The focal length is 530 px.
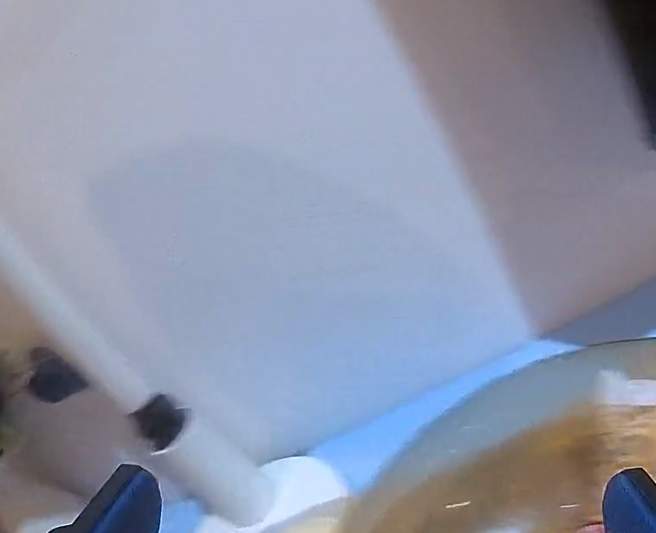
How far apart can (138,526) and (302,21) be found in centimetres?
28.2

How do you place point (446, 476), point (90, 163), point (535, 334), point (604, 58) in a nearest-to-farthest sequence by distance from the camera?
1. point (446, 476)
2. point (604, 58)
3. point (90, 163)
4. point (535, 334)

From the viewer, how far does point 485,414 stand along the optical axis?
0.259 m

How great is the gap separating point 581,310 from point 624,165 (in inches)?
4.74

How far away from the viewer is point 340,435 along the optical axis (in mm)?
429

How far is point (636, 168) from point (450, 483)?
0.249 meters

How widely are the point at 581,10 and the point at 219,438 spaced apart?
0.382 m

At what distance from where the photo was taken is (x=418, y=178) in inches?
13.29

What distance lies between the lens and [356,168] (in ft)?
1.102

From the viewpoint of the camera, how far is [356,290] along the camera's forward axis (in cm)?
37.7

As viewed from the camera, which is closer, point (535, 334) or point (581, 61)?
point (581, 61)

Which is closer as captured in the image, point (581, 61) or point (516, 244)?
point (581, 61)

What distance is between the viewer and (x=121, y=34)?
0.972ft

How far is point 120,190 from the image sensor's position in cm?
34.5

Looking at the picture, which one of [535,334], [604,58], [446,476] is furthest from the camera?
[535,334]

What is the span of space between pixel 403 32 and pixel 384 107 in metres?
0.049

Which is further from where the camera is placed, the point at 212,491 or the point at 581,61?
the point at 212,491

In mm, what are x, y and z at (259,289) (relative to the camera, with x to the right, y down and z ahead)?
(-49, 16, 379)

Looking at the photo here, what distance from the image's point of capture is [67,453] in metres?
0.462

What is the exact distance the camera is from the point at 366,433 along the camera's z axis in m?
0.415

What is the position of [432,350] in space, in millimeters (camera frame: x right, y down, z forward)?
(80, 64, 399)

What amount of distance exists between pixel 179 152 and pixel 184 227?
0.053m

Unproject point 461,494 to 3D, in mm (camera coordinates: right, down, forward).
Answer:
(65, 112, 239)
